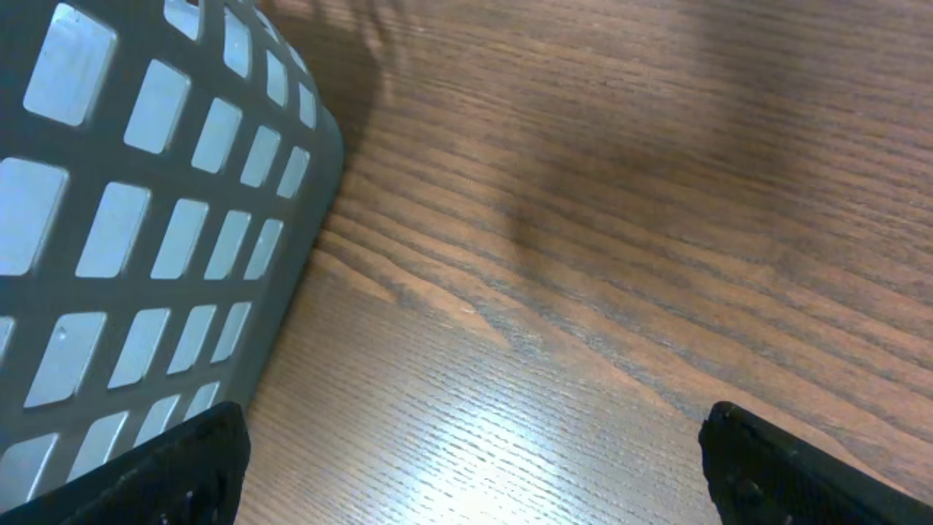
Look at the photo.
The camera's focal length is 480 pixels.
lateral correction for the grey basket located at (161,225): Left by 0.083 m
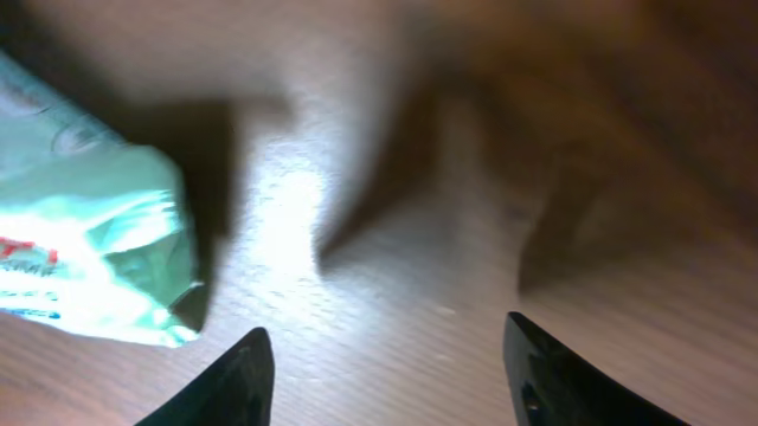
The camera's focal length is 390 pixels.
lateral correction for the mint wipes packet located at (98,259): Left by 0.066 m
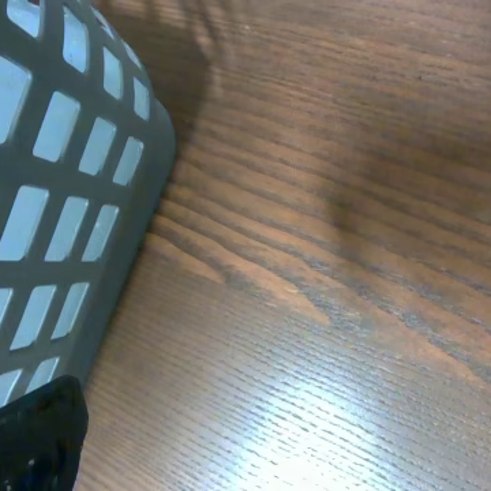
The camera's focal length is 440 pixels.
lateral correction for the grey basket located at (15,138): Left by 0.077 m
